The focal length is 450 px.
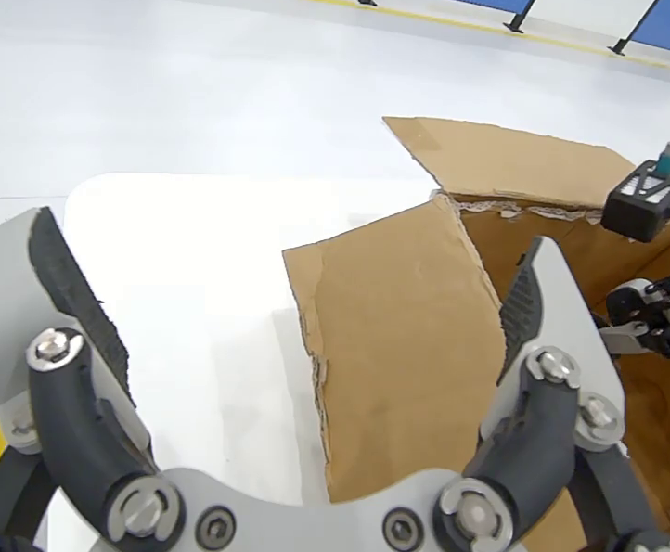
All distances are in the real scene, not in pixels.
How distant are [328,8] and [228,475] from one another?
293.4 cm

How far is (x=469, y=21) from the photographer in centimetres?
336.4

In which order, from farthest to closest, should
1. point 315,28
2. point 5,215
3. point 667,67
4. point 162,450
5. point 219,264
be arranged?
point 667,67 > point 315,28 > point 5,215 > point 219,264 > point 162,450

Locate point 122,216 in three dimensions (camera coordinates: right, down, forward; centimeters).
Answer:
(-19.7, -5.4, 39.6)

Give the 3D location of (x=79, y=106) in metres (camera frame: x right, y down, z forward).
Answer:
(-0.877, -0.576, 1.401)

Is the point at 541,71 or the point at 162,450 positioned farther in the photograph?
the point at 541,71

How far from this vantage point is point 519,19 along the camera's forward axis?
358.4cm

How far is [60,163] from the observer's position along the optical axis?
48.69 inches

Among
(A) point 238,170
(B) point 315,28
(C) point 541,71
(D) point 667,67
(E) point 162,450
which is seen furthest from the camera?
(D) point 667,67

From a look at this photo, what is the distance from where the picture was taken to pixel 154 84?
1.59 m

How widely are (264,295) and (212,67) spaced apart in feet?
5.69

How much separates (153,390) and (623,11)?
17.545ft

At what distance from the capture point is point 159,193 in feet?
1.41

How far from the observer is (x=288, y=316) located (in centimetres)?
40.1

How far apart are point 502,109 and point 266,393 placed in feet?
8.47

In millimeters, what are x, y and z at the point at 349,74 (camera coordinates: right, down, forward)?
(77, -1011, 2148)

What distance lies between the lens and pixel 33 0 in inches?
65.98

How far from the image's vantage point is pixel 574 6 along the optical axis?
3.72m

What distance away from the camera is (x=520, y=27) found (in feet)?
12.17

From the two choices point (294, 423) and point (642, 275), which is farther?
point (642, 275)

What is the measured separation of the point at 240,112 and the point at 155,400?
155.3 cm

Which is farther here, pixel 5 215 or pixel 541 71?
pixel 541 71

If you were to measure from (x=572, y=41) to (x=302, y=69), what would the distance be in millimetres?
3285
